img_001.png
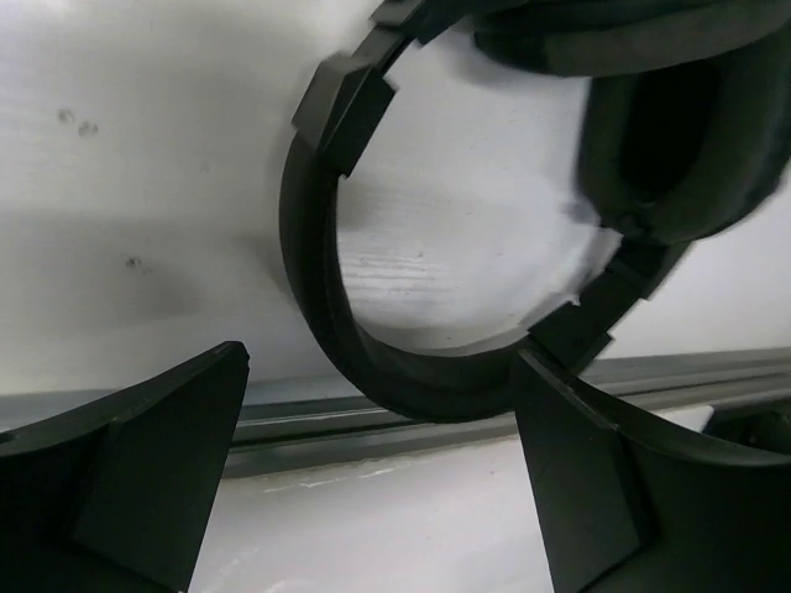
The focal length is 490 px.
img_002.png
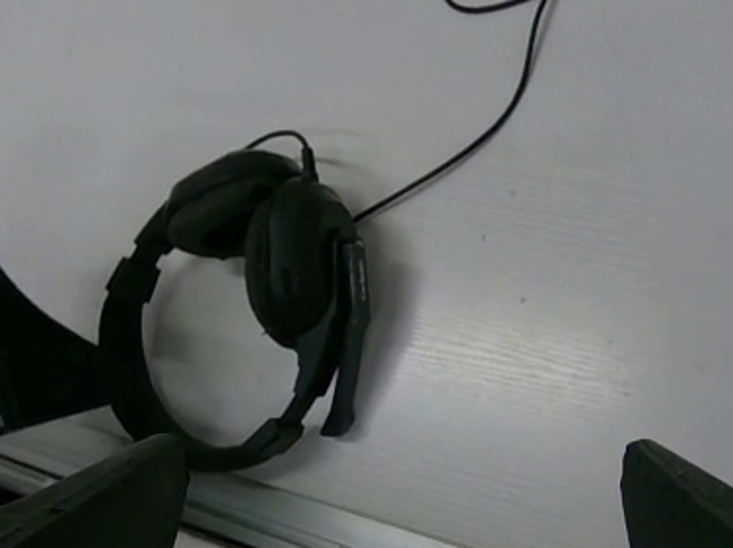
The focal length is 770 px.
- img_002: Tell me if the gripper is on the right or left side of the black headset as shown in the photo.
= right
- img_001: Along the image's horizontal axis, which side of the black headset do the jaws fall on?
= left
